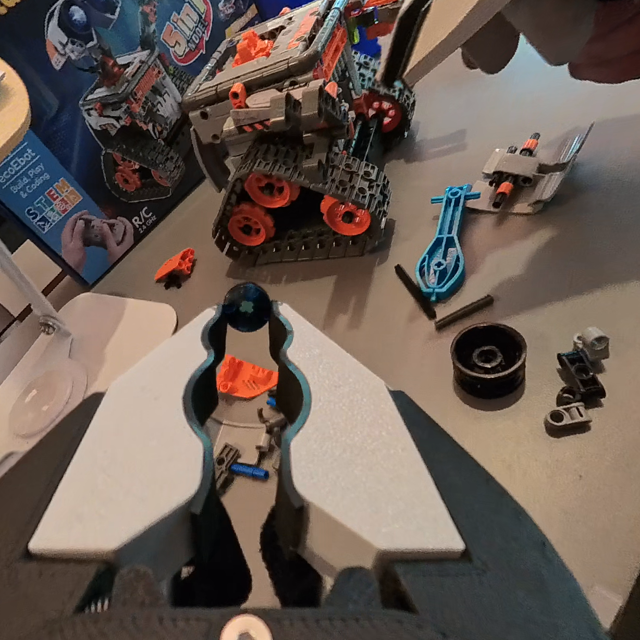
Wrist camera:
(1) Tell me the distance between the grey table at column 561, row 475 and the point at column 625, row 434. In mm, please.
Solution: 30 millimeters
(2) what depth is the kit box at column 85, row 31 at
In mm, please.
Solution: 332 millimeters
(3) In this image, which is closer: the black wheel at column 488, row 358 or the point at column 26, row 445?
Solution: the black wheel at column 488, row 358
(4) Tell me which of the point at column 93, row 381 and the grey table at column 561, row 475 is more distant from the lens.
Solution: the point at column 93, row 381
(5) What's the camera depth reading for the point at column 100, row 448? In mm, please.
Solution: 72 millimeters
